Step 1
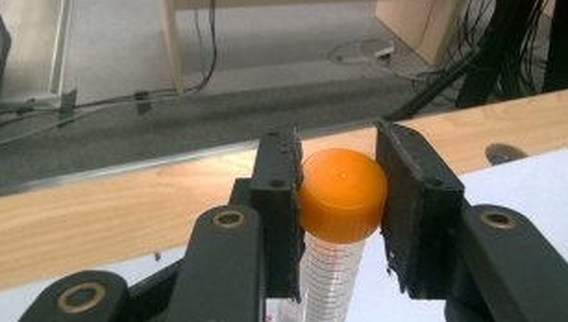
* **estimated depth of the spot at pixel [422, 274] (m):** 0.08
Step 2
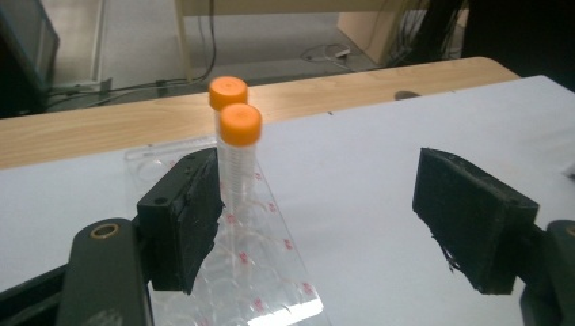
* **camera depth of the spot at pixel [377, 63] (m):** 1.85
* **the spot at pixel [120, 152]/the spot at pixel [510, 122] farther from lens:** spot at pixel [510, 122]
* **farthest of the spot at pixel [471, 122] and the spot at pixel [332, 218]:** spot at pixel [471, 122]
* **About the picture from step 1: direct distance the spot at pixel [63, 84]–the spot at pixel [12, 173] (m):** 0.49
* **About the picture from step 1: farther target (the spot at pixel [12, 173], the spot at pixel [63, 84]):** spot at pixel [63, 84]
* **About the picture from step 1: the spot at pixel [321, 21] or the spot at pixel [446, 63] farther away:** spot at pixel [321, 21]
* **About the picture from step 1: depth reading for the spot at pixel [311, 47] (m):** 1.91
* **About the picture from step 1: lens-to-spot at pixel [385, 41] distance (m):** 2.03
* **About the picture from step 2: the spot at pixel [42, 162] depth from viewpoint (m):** 0.28
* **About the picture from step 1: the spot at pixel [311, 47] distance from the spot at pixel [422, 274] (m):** 1.92
